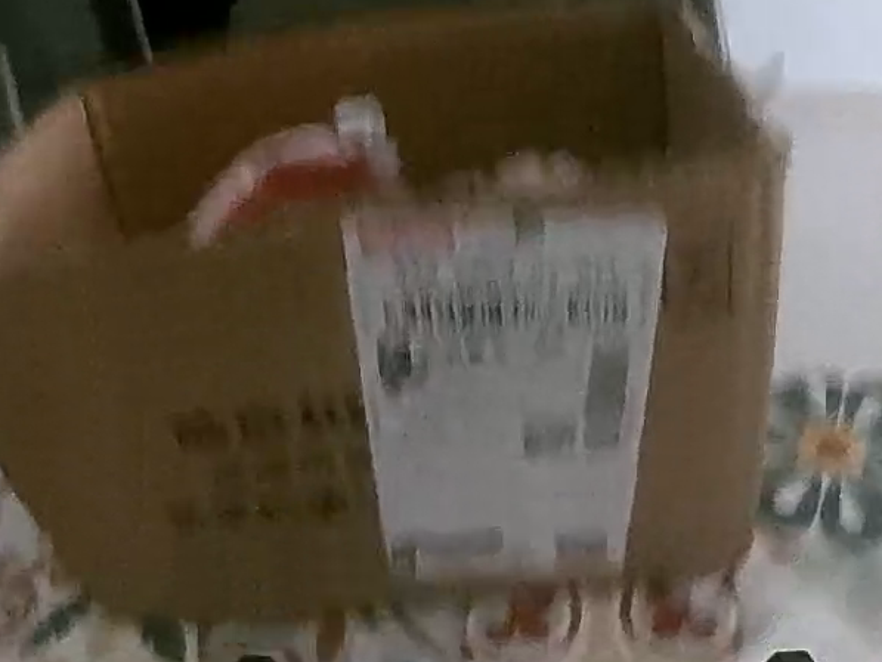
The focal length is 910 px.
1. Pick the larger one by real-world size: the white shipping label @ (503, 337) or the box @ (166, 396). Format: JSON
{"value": "box"}
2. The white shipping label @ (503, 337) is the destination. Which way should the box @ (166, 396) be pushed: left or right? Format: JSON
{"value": "right"}
